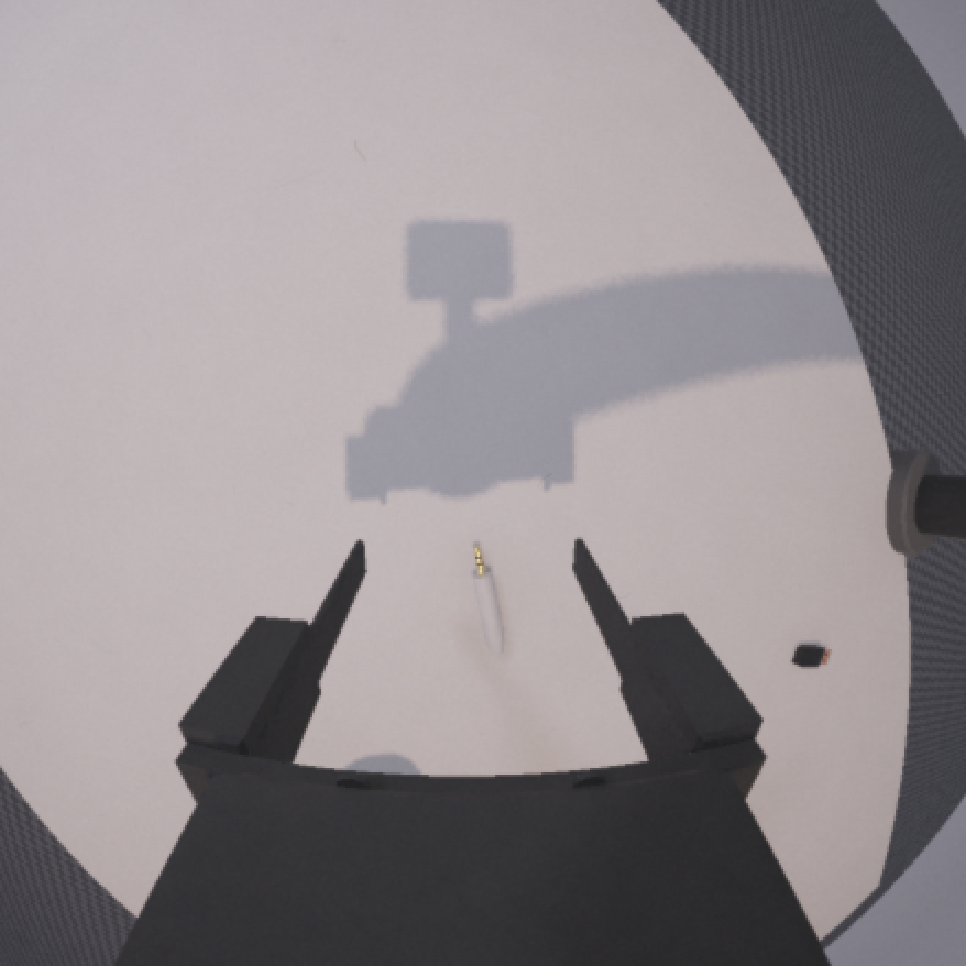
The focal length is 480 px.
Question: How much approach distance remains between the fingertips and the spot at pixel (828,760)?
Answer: 68 mm

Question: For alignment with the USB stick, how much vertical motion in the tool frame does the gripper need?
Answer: Down: 127 mm

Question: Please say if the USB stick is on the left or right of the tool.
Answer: Right

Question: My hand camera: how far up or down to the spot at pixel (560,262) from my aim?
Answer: Up: 116 mm

